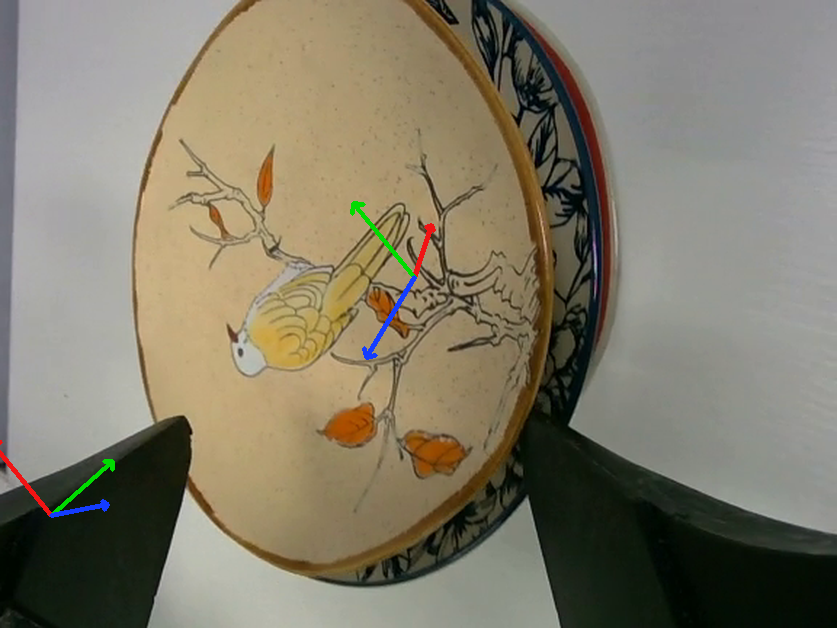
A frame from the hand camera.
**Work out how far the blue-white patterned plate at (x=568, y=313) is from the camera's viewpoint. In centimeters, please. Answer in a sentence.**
Along the camera's viewing axis, the blue-white patterned plate at (x=568, y=313) is 15.2 cm out.

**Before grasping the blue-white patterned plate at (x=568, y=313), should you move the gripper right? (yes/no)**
yes

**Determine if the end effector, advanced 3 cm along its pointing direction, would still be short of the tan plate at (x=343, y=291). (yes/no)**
yes

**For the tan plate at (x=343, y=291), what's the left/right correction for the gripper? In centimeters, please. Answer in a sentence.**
Seen from the wrist camera, the tan plate at (x=343, y=291) is offset from the fingertips by 0.5 cm left.

